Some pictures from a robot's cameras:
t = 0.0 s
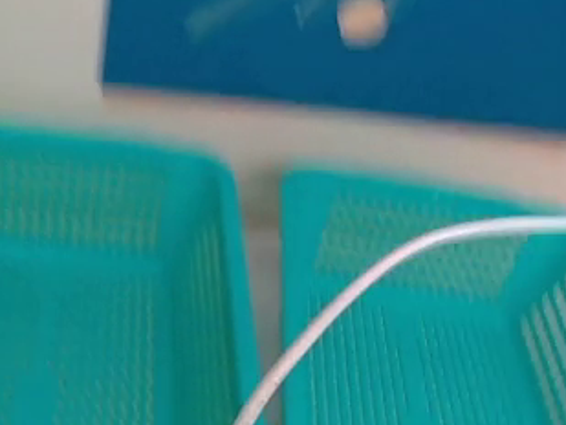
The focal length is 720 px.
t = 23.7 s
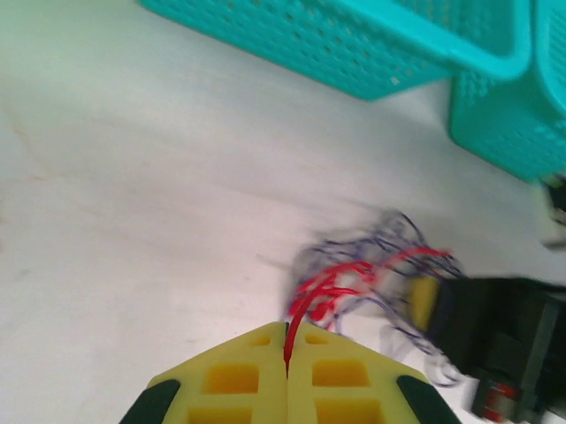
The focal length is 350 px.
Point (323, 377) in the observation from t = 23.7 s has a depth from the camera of 7 centimeters.
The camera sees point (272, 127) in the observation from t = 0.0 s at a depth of 60 centimeters.
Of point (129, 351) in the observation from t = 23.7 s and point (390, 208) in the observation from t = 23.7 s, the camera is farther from point (390, 208) in the observation from t = 23.7 s.
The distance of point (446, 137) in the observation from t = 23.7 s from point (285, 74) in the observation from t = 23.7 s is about 16 centimeters.
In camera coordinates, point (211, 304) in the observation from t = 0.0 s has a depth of 49 centimeters.
